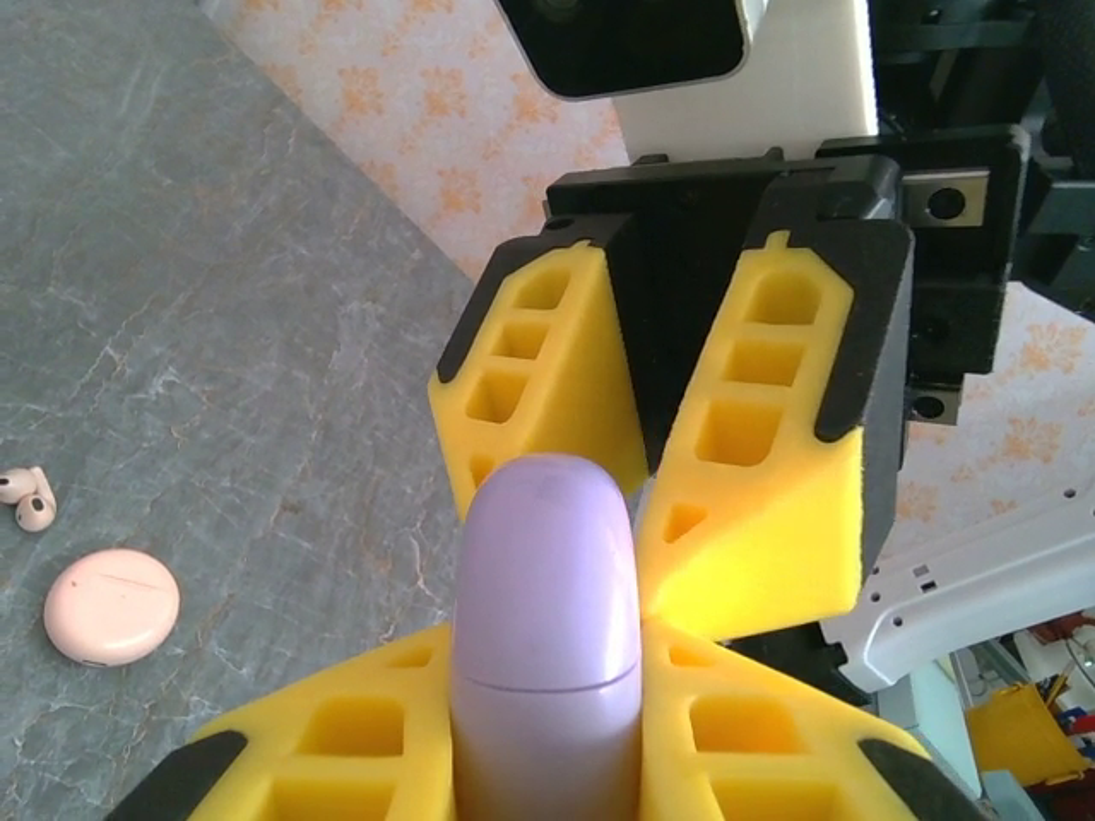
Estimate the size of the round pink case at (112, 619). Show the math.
Actual size ~ 4.9 cm
Edge pixels: (112, 549), (112, 666)
Size in pixels = 666 - 549 = 117 px
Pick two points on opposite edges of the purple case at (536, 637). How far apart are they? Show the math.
Actual size ~ 1.9 cm
Edge pixels: (452, 637), (640, 637)
Size in pixels = 640 - 452 = 188 px
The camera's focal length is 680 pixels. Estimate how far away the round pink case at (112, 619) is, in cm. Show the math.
Depth = focal length * actual size / size in pixels = 680 * 4.9 / 117 = 28.5 cm
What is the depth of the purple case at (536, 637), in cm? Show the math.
Depth = focal length * actual size / size in pixels = 680 * 1.9 / 188 = 6.9 cm
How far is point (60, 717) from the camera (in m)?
0.262
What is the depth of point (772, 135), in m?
0.140
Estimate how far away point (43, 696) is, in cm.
26.2
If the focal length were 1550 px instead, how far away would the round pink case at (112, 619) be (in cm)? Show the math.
Depth = focal length * actual size / size in pixels = 1550 * 4.9 / 117 = 64.9 cm
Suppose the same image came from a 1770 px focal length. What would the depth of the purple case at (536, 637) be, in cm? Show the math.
Depth = focal length * actual size / size in pixels = 1770 * 1.9 / 188 = 17.9 cm
